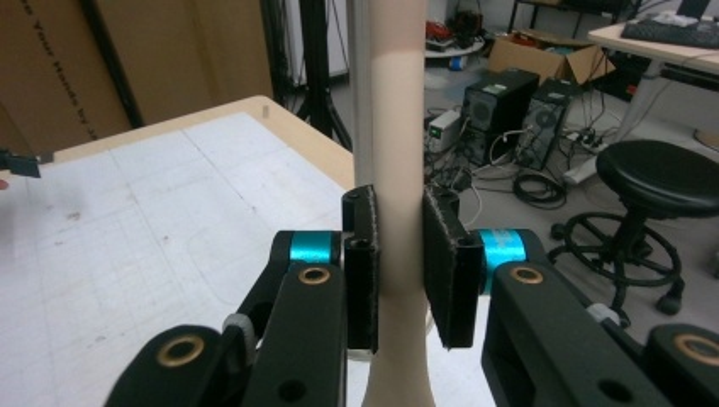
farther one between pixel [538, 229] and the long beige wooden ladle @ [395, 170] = Pixel [538, 229]
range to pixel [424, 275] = 99 millimeters
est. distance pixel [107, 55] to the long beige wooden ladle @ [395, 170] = 2015 millimeters
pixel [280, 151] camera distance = 651 millimeters
